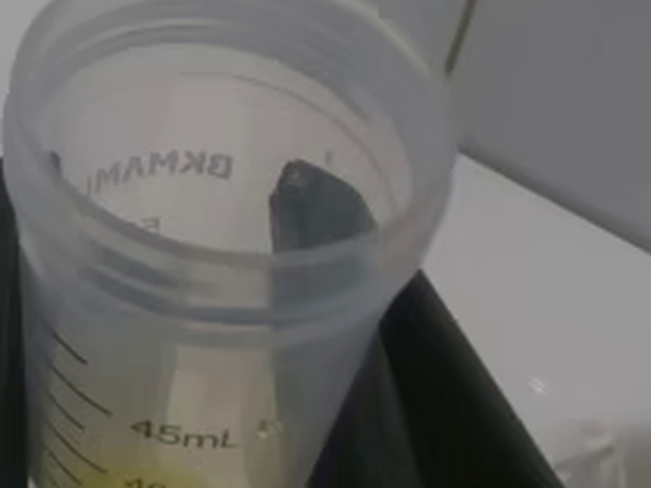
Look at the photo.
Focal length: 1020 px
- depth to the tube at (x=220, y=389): 9 cm.
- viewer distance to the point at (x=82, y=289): 8 cm.
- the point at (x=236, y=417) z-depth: 9 cm.
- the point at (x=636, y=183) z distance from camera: 43 cm.
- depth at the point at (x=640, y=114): 41 cm.
